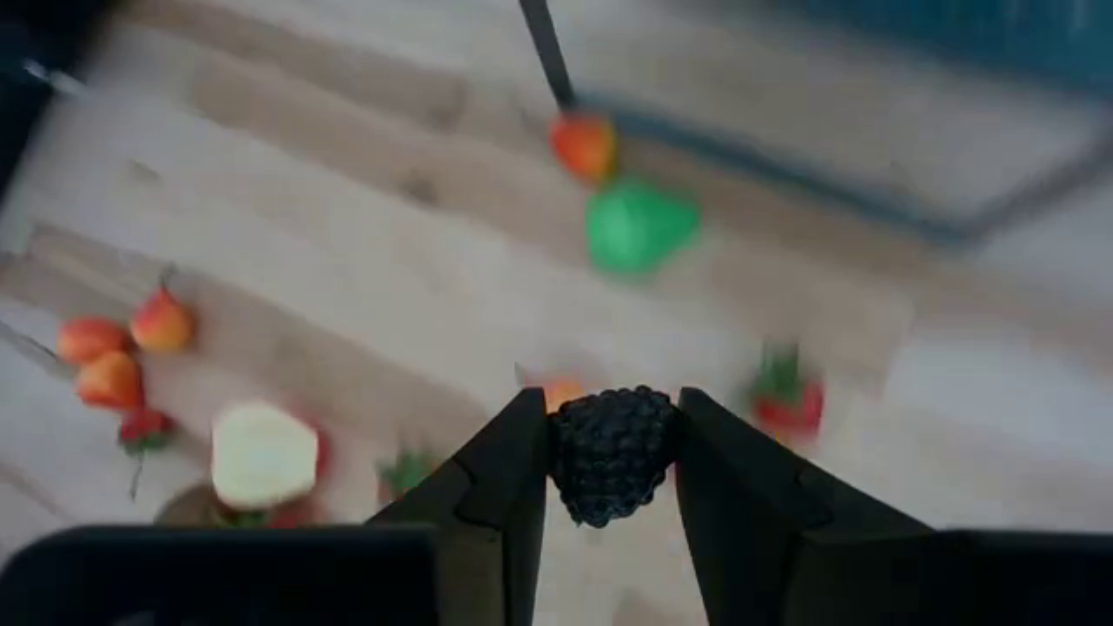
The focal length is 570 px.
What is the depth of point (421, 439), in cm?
31.0
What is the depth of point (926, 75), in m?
0.28
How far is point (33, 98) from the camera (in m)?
0.38
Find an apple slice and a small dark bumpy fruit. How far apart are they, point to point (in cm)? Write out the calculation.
Apple slice: at (268, 451), depth ≈ 29.8 cm
Small dark bumpy fruit: at (616, 426), depth ≈ 10.0 cm
Gap in the image plane ≈ 17.2 cm
Depth gap = 29.8 - 10.0 = 19.8 cm
Total distance = √(gap in the image plane² + depth gap²) = √(17.2² + 19.8²) = 26.2 cm
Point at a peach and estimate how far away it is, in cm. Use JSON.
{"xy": [91, 336], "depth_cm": 33.5}
